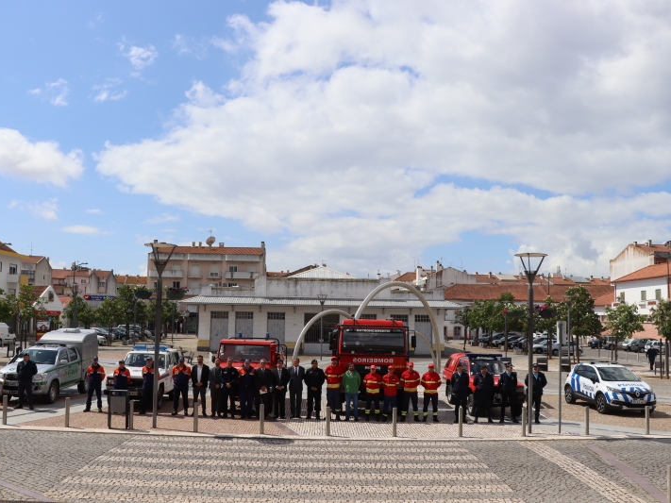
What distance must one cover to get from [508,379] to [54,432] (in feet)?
38.6

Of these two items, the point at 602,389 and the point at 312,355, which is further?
the point at 312,355

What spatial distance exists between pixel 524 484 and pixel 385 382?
6.62 metres

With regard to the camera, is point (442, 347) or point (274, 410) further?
point (442, 347)

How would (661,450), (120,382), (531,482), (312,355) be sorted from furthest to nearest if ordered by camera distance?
(312,355) > (120,382) > (661,450) > (531,482)

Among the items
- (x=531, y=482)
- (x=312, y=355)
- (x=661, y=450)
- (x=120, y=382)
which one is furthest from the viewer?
(x=312, y=355)

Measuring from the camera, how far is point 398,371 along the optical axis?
60.6 ft

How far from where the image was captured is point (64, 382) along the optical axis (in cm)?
1955

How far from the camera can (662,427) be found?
55.3 ft

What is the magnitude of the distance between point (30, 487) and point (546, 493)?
812cm

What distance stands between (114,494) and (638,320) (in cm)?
3401

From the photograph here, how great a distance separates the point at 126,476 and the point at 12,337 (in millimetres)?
48199

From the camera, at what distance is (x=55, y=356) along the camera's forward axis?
19452 millimetres

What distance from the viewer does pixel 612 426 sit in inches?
659

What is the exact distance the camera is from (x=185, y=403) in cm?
1675

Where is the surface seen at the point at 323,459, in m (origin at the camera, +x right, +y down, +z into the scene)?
(-0.24, 4.04, 11.83)

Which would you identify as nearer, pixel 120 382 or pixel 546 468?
pixel 546 468

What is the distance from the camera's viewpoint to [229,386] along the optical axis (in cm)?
1671

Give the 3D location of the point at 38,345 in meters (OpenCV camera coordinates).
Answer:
(-10.00, 3.18, 20.29)

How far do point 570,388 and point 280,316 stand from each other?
30347 mm

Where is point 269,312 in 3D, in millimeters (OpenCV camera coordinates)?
(-5328, 4955, 48967)

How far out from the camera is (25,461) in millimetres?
10969

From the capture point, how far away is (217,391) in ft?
54.7
